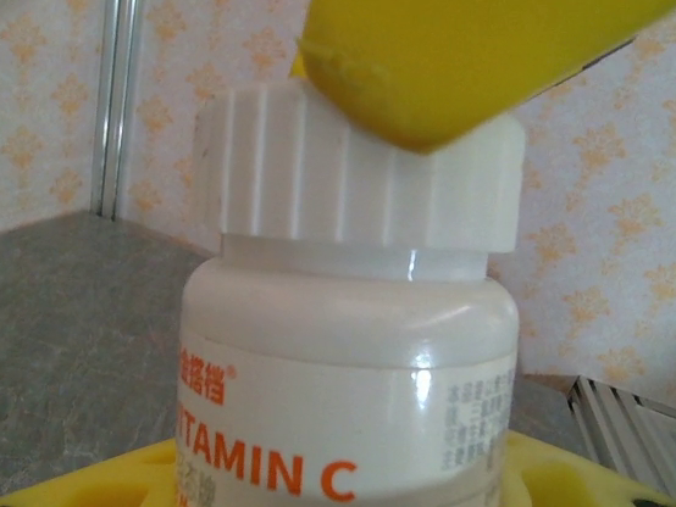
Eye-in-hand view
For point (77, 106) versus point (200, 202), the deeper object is point (77, 106).
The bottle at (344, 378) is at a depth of 5.3 cm.
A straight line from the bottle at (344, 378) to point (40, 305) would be 50.4 cm long.
